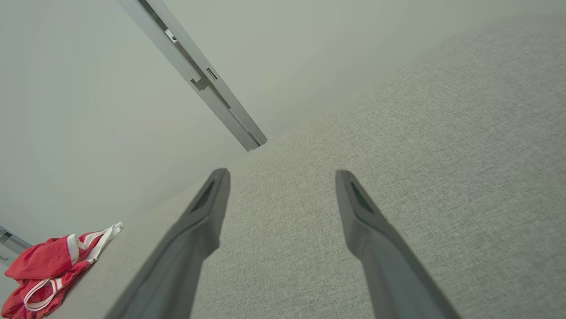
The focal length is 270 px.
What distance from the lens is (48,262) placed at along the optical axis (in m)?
0.491

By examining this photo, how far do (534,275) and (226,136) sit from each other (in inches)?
28.65

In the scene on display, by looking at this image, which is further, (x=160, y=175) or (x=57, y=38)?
(x=160, y=175)

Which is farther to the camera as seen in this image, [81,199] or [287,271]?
[81,199]

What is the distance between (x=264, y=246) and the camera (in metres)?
0.277

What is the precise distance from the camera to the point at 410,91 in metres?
0.343

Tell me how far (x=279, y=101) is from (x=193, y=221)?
69.2cm

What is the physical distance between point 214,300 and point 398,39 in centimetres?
70.2

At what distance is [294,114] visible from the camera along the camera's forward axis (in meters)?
0.770

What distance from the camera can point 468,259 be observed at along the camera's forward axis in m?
0.174

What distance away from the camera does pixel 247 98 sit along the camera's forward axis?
2.425 feet

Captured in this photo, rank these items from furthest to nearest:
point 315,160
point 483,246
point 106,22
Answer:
point 106,22, point 315,160, point 483,246

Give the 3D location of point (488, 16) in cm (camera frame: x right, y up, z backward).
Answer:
(50.7, 35.2, -64.9)

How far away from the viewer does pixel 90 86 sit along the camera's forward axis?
68.8 centimetres

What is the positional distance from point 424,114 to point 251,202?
0.228m

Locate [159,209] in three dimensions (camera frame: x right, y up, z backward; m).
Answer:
(-0.250, -0.102, -0.531)

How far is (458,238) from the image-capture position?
0.611 ft

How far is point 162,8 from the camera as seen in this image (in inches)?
23.80

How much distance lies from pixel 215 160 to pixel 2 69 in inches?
24.26

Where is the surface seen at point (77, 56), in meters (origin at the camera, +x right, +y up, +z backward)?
(-0.527, 0.264, -0.646)

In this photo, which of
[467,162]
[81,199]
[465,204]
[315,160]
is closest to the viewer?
[465,204]

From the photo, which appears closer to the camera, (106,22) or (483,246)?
(483,246)

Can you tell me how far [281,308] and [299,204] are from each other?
0.344 feet
